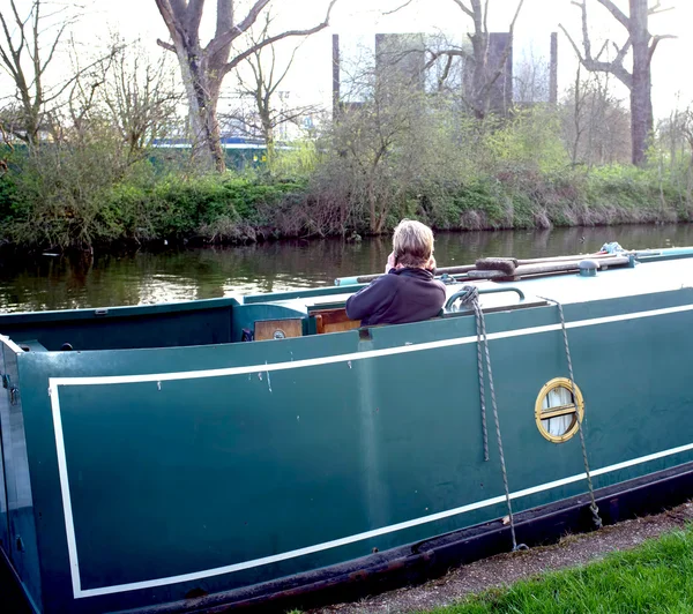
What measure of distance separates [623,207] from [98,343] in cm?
2904

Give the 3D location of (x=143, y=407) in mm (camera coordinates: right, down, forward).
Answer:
(-867, 432, 3373)

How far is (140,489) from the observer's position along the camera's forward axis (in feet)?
11.1

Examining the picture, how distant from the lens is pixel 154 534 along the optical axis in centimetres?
344

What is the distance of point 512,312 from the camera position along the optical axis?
430cm

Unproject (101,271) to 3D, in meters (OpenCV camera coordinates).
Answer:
(-5.46, -0.78, 17.53)

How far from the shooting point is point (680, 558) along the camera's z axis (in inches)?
147

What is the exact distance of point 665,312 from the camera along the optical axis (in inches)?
195

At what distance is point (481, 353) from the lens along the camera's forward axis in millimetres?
4207

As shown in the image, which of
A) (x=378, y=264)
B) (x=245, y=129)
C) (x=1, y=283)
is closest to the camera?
(x=1, y=283)

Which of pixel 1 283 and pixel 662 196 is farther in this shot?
pixel 662 196

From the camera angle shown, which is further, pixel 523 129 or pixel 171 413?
pixel 523 129

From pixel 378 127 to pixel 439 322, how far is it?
20.7 metres

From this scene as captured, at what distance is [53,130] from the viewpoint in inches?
779

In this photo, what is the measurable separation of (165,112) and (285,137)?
6.97 metres

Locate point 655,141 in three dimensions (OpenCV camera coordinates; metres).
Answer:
(12.91, -6.93, 32.97)

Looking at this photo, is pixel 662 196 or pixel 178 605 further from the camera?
pixel 662 196

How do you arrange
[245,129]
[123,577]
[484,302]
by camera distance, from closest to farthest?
[123,577], [484,302], [245,129]

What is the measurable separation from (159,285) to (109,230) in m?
6.30

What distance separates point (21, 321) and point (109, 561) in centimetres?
208

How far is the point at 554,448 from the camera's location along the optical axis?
459 centimetres

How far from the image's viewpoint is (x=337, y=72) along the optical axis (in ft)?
105

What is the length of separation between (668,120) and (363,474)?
108 ft
